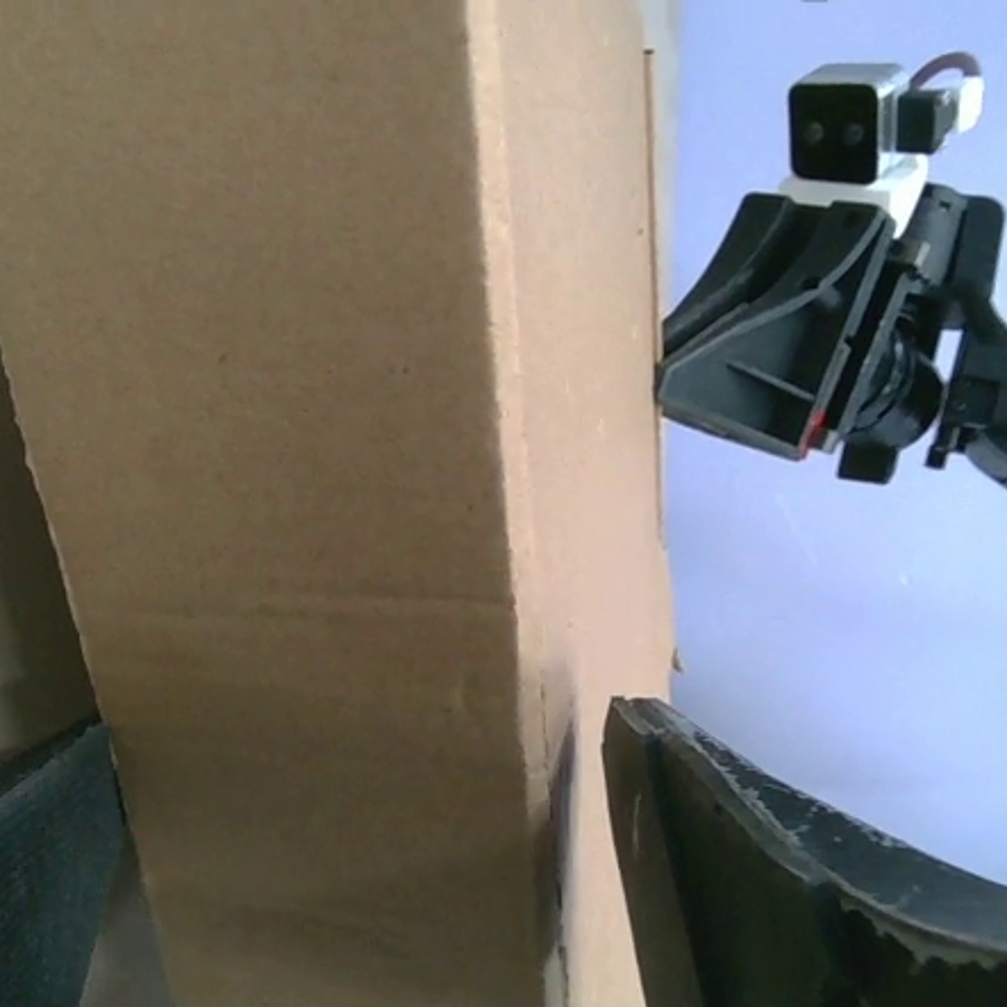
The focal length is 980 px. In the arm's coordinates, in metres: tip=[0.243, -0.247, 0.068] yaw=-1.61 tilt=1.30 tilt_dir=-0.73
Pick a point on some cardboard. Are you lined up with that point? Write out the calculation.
Cardboard: at (308, 198)
Going straight down, the gripper lands at: (381, 714)
Gap right in the image: about -0.050 m
Gap up in the image: about 0.059 m
Image right, in the arm's axes = (cos(yaw), sin(yaw)) = (cos(-1.61), sin(-1.61)) = (-0.039, -0.999)
Image up, in the arm's axes = (-sin(yaw), cos(yaw)) = (0.999, -0.039)
Move = gap right * image right + gap up * image up = -0.050 * (-0.039, -0.999) + 0.059 * (0.999, -0.039) = (0.061, 0.048) m
New position = tip + move = (0.243, -0.247) + (0.061, 0.048) = (0.304, -0.199) m
Length of the move = sqrt(0.061^2 + 0.048^2) = 0.078 m
Lined up (within 0.02 m)? 0.078 >= 0.02, so no
